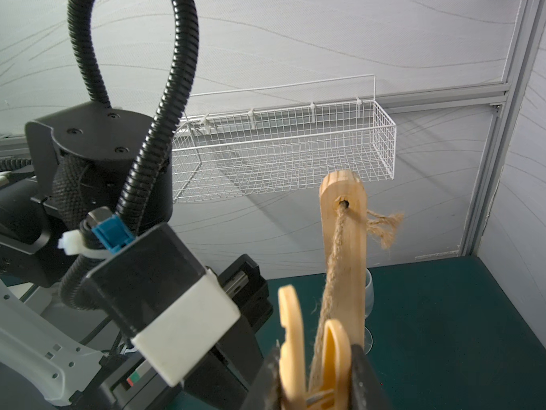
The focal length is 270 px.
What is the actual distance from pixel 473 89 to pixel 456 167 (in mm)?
155

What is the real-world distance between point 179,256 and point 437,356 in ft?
1.889

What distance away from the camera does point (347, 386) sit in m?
0.071

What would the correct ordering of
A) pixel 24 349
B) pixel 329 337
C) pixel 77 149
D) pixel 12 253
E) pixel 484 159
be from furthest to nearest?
1. pixel 484 159
2. pixel 24 349
3. pixel 12 253
4. pixel 77 149
5. pixel 329 337

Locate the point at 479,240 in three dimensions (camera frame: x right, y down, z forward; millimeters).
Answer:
(522, 83, 613)

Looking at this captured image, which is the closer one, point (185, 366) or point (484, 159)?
point (185, 366)

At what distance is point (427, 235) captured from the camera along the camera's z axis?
633 mm

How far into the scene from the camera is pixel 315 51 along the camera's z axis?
0.464 meters

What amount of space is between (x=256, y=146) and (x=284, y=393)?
493 millimetres

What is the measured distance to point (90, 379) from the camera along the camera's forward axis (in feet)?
1.429

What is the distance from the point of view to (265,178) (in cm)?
57.6

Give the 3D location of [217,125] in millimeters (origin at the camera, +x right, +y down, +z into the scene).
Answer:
(-100, -140, 533)

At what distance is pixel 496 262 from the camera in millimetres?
565

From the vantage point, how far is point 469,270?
61.8 centimetres

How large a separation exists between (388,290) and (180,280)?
0.625 metres

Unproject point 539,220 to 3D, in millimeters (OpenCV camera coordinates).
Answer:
(495, 27, 434)

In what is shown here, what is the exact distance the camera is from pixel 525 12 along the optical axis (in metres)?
0.394

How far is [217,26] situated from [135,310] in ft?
1.557

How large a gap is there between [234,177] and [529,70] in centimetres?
58.0

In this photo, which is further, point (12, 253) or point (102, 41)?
point (102, 41)

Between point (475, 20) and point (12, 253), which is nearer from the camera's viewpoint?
point (12, 253)

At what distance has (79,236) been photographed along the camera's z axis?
0.133 m

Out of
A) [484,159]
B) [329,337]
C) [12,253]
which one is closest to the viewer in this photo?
[329,337]
